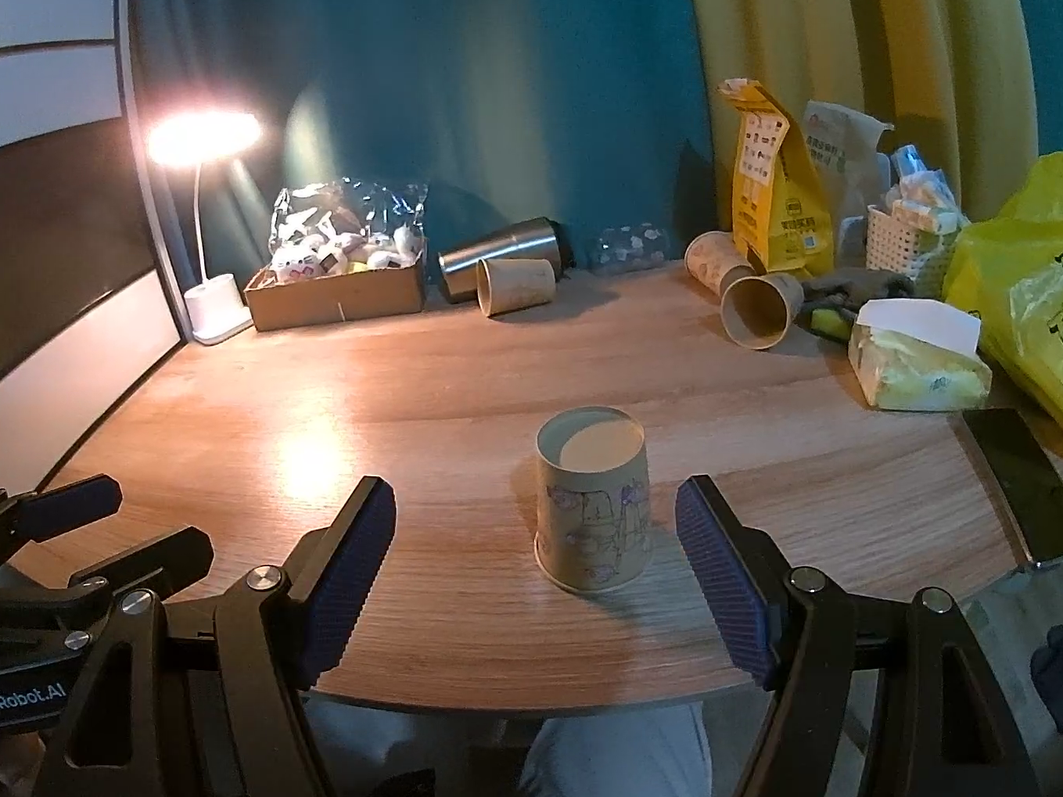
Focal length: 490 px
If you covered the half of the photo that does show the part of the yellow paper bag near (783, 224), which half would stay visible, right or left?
left

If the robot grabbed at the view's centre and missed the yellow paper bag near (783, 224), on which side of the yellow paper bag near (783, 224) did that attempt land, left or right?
left

